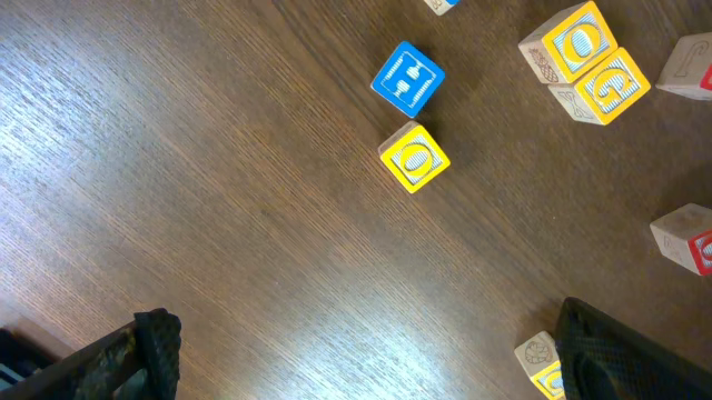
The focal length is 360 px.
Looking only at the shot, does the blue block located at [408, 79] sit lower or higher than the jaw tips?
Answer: Higher
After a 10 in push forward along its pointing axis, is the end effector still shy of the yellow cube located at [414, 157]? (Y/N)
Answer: N
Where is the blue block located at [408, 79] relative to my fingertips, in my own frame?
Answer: Right: 1.1 in, up: 1.8 in and forward: 5.3 in
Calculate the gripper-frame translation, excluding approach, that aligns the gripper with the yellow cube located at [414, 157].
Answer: Right: 1.3 in and up: 0.1 in
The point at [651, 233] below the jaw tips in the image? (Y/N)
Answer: N
